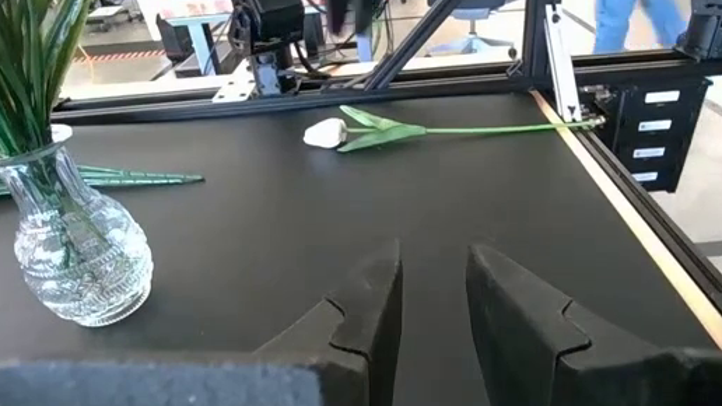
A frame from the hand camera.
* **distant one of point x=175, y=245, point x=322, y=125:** point x=322, y=125
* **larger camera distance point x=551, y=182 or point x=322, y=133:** point x=322, y=133
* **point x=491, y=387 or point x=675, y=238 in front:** point x=491, y=387
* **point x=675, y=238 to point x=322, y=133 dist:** 14.0 inches
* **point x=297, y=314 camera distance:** 12.5 inches
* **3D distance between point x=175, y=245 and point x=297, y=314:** 5.7 inches
